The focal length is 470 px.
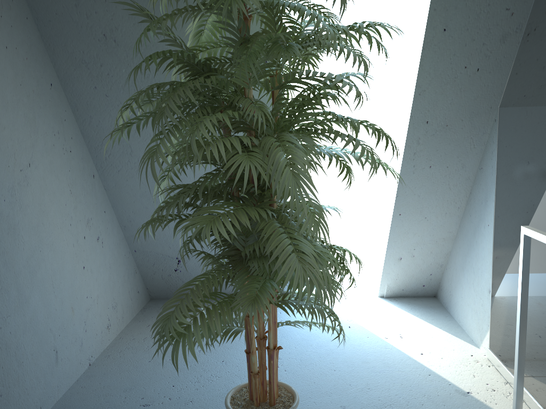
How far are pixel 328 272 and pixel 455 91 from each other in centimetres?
148

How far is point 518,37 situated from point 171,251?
2.43m

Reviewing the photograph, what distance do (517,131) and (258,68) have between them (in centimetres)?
141

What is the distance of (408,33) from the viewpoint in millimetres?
2478

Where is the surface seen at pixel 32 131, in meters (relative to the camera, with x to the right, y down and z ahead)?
(-1.09, -0.33, 2.13)

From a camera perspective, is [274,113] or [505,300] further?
[505,300]

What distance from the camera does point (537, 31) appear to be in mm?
2012

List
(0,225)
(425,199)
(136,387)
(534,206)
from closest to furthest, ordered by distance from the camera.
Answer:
(0,225), (534,206), (136,387), (425,199)

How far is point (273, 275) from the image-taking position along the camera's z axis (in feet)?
4.99

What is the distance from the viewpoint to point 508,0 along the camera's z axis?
204 cm

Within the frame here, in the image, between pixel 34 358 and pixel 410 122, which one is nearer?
pixel 34 358

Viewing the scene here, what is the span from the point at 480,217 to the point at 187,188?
1839mm

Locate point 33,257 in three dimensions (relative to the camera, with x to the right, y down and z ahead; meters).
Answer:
(-1.08, 0.24, 2.12)

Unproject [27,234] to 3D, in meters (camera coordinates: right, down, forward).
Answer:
(-1.08, 0.13, 2.09)

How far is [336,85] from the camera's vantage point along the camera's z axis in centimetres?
146

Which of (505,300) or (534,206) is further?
(505,300)

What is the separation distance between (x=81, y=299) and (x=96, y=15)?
146 cm

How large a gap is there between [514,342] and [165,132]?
1.95 meters

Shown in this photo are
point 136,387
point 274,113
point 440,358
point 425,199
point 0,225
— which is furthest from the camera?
point 425,199

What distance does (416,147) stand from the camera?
8.58 ft

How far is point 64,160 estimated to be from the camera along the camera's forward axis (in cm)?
242

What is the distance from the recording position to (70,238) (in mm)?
2469

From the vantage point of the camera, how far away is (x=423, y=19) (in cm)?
217
